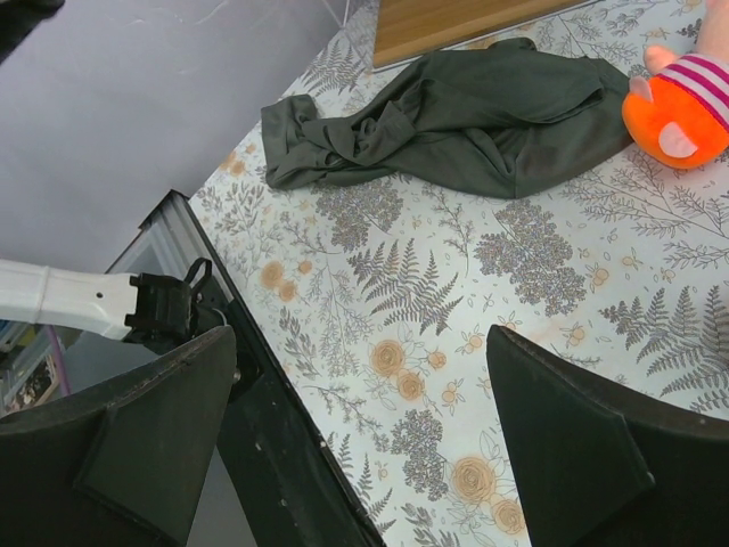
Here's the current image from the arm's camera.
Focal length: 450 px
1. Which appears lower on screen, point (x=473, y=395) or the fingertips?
Point (x=473, y=395)
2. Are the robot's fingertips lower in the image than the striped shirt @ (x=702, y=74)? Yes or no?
Yes
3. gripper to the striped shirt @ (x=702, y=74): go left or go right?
right
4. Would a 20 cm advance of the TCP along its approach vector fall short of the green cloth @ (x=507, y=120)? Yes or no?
Yes
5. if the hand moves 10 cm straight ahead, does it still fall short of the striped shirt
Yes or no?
Yes
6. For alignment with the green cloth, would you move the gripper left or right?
right
